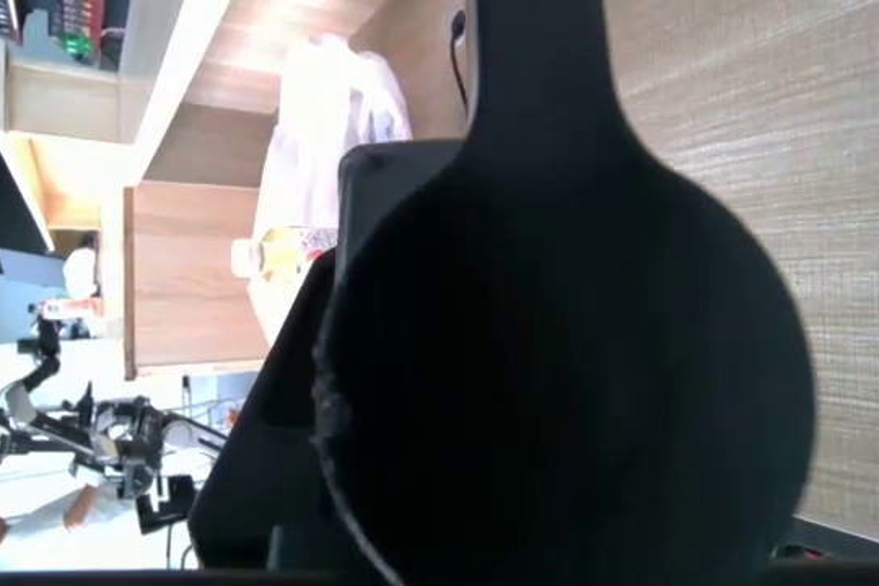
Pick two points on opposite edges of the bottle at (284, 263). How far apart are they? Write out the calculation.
Real span ≈ 6.2 cm
Opposite edges: (284, 228), (284, 284)
Span in the image = 284 - 228 = 56 px
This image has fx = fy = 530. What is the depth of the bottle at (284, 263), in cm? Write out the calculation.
Distance = focal length × real span / span in the image = 530 × 6.2 / 56 = 58.7 cm
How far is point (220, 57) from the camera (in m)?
0.772
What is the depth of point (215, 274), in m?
0.984
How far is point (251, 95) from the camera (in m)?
0.910
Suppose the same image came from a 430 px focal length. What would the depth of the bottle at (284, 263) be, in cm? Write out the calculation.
Distance = focal length × real span / span in the image = 430 × 6.2 / 56 = 47.6 cm
